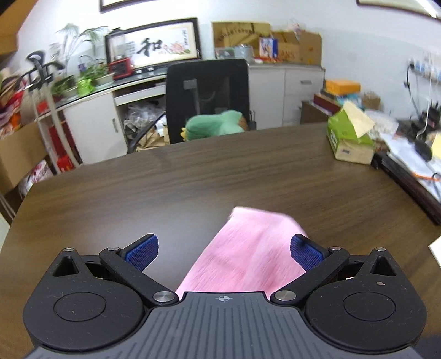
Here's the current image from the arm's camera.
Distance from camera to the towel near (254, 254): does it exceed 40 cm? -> no
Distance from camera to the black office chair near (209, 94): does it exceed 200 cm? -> no
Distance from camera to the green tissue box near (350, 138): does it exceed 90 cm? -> no
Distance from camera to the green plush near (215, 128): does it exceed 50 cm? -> yes
